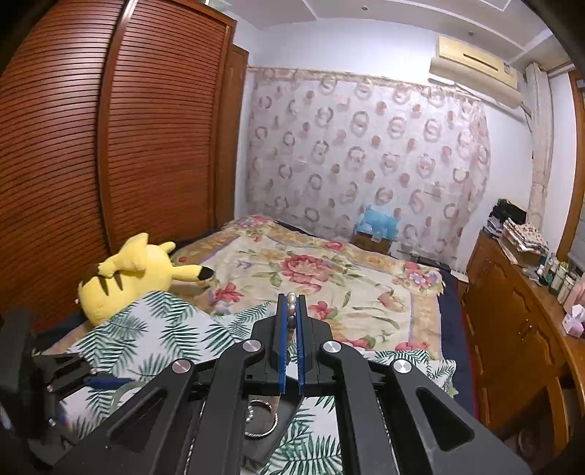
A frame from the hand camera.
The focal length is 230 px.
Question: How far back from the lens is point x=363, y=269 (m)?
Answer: 1.195

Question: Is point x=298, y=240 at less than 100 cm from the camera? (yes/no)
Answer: No

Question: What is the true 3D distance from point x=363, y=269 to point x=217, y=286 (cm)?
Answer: 76.3

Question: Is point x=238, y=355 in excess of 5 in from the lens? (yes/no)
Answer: No

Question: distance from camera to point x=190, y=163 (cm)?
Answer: 109.2

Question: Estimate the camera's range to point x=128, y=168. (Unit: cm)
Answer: 74.9

